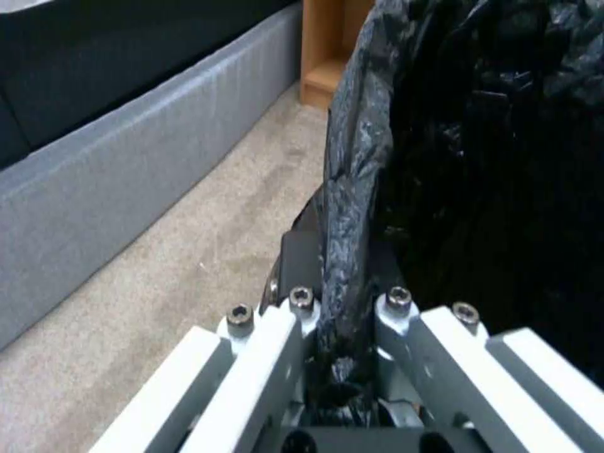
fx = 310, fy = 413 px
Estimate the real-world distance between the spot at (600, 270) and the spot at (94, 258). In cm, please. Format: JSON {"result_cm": 65.2}
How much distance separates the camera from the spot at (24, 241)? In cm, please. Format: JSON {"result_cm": 44.2}
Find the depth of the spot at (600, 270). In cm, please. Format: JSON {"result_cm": 16.4}
